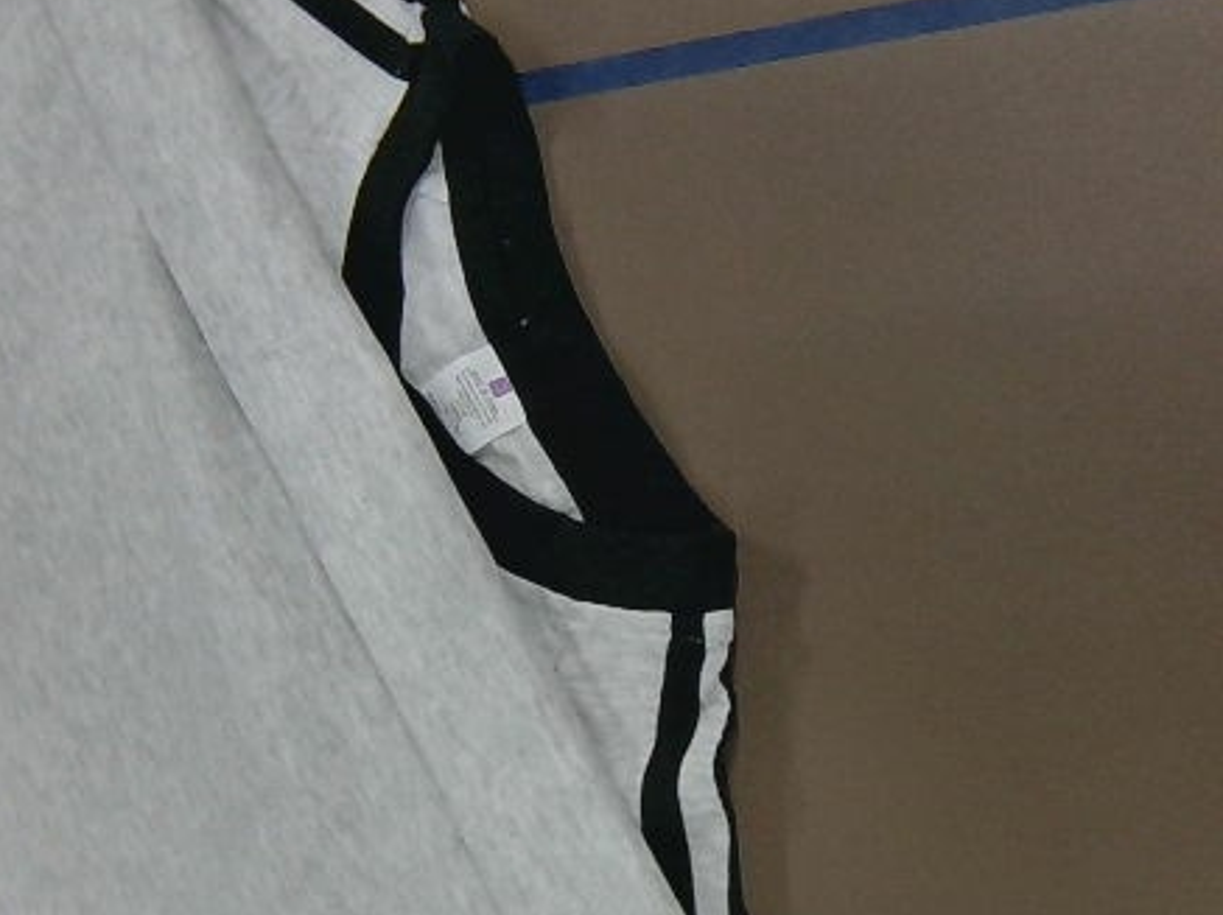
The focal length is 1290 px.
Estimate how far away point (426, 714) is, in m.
0.350
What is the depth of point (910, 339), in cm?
33.4
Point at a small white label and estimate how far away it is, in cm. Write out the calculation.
Pixel: (474, 398)
Opposite edges: (439, 419), (508, 381)
Size in pixels = √((508 - 439)² + (419 - 381)²) = 79 px
Physical size ≈ 2.3 cm
Distance from the camera = focal length · physical size / size in pixels = 1290 · 2.3 / 79 = 37.6 cm
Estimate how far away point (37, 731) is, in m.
0.386
